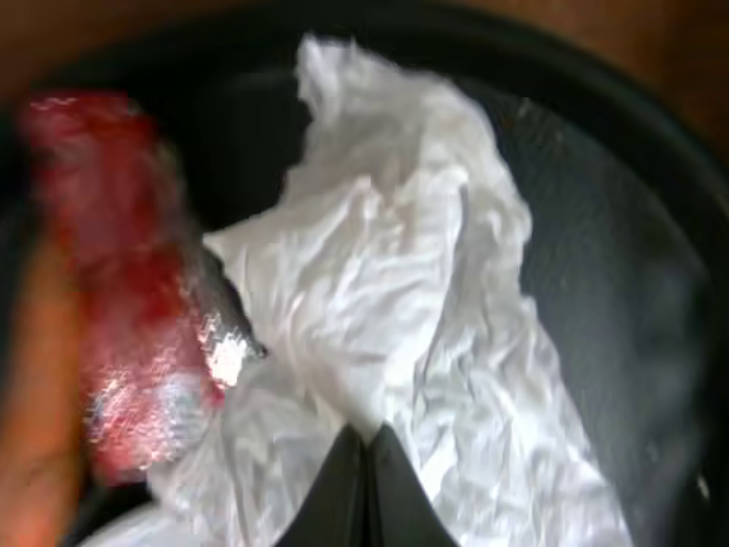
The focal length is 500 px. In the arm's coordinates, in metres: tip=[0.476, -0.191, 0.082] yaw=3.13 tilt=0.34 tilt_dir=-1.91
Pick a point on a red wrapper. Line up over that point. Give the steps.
Red wrapper: at (126, 318)
Going straight down, the gripper lands at: (341, 333)
Gap right in the image: about -0.067 m
Gap up in the image: about 0.011 m
Image right, in the arm's axes = (cos(yaw), sin(yaw)) = (cos(3.13), sin(3.13)) = (-1.000, 0.012)
Image up, in the arm's axes = (-sin(yaw), cos(yaw)) = (-0.012, -1.000)
Move = gap right * image right + gap up * image up = -0.067 * (-1.000, 0.012) + 0.011 * (-0.012, -1.000) = (0.067, -0.012) m
Goal = tip + move = (0.476, -0.191) + (0.067, -0.012) = (0.543, -0.203) m
Distance to move = sqrt(0.067^2 + (-0.012)^2) = 0.068 m
Lined up before moving (within 0.02 m)? 0.068 >= 0.02, so no
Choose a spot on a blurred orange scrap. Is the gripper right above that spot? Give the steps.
Blurred orange scrap: at (8, 426)
Going straight down, the gripper lands at: (341, 333)
Gap right in the image: about -0.107 m
Gap up in the image: about -0.023 m
Image right, in the arm's axes = (cos(yaw), sin(yaw)) = (cos(3.13), sin(3.13)) = (-1.000, 0.012)
Image up, in the arm's axes = (-sin(yaw), cos(yaw)) = (-0.012, -1.000)
Move = gap right * image right + gap up * image up = -0.107 * (-1.000, 0.012) + (-0.023) * (-0.012, -1.000) = (0.107, 0.022) m
Goal = tip + move = (0.476, -0.191) + (0.107, 0.022) = (0.583, -0.169) m
Distance to move = sqrt(0.107^2 + 0.022^2) = 0.109 m
Lined up (within 0.02 m)? 0.109 >= 0.02, so no
